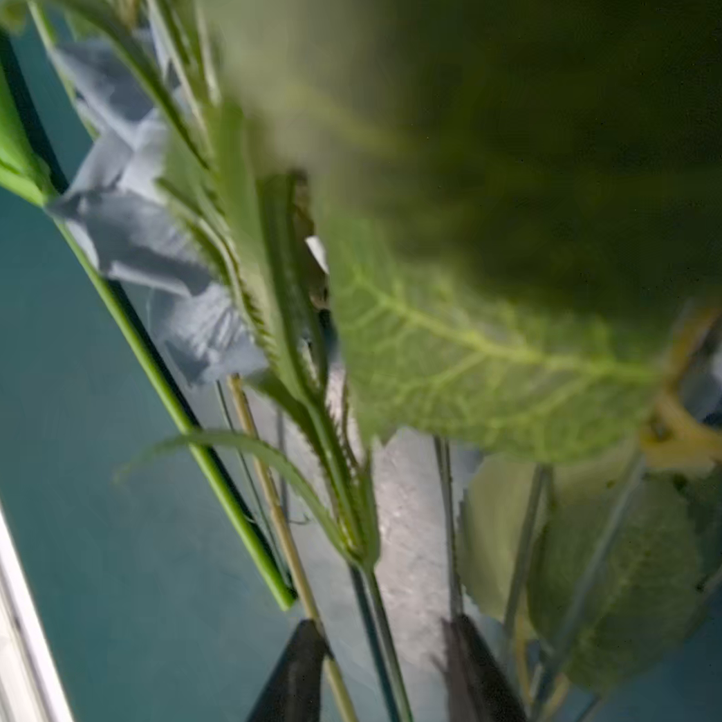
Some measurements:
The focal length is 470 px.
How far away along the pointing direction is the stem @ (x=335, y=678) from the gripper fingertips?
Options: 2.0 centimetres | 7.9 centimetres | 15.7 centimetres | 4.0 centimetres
4.0 centimetres

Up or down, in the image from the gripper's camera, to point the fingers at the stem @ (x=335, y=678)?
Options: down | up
down

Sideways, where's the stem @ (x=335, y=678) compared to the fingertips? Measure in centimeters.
left: 1.5 centimetres

